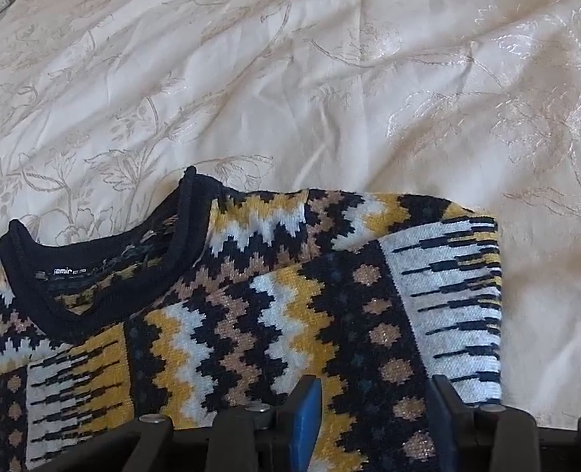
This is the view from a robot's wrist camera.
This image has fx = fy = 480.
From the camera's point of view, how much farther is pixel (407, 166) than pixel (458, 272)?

5.3 centimetres.

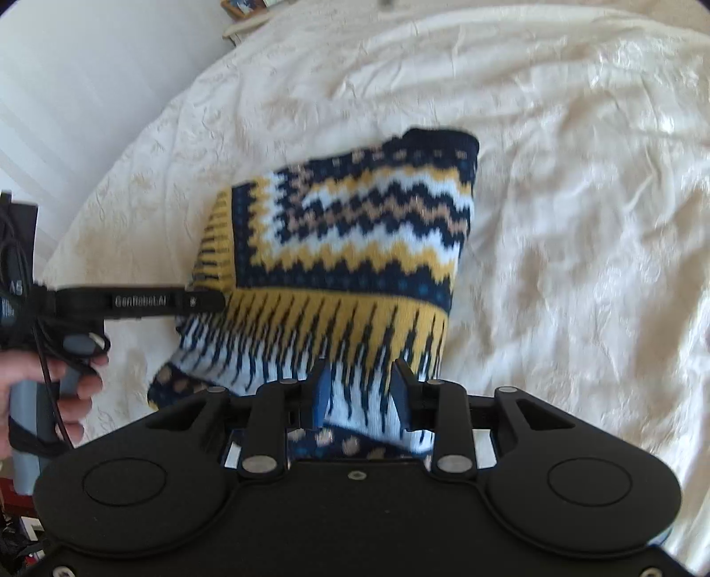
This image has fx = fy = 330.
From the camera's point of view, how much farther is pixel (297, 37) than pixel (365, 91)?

19.8 centimetres.

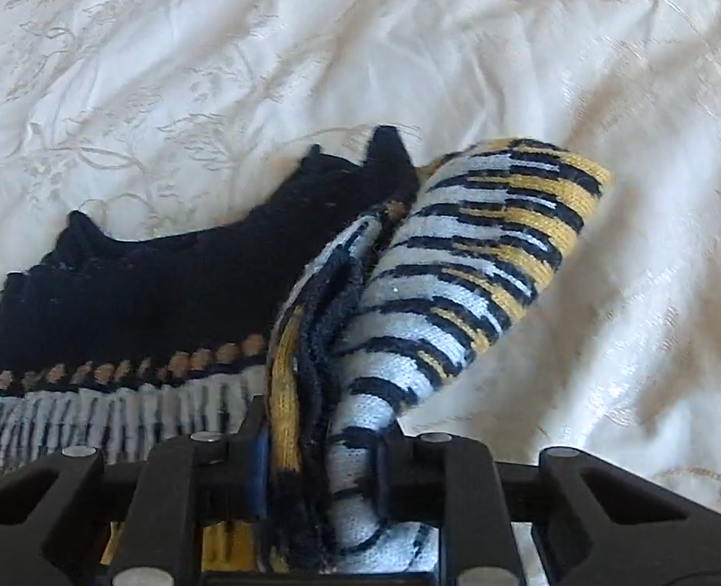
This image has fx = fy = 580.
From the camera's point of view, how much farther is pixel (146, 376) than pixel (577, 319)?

5.9 centimetres.

